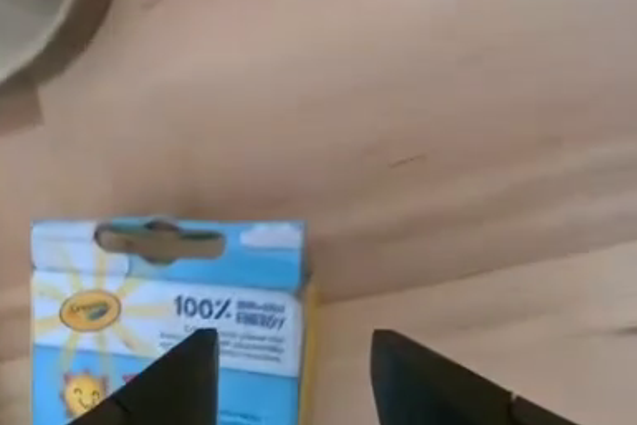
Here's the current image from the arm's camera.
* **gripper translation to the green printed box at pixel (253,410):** 0.9 centimeters left, 2.1 centimeters down, 1.2 centimeters forward
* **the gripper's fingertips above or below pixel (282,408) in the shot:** above
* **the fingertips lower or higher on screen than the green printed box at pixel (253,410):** higher
